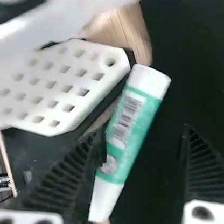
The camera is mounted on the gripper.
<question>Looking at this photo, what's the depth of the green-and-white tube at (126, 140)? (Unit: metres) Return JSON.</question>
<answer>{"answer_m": 0.129}</answer>
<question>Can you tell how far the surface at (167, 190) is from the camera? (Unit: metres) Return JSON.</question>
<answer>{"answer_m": 0.140}</answer>
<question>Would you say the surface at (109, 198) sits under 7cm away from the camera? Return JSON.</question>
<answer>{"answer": false}</answer>
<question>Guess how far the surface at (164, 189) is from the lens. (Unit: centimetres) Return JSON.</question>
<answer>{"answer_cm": 14.0}</answer>
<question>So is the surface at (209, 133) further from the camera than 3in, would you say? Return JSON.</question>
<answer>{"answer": true}</answer>
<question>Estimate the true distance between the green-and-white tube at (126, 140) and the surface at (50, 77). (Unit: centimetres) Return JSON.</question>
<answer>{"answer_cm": 5.7}</answer>
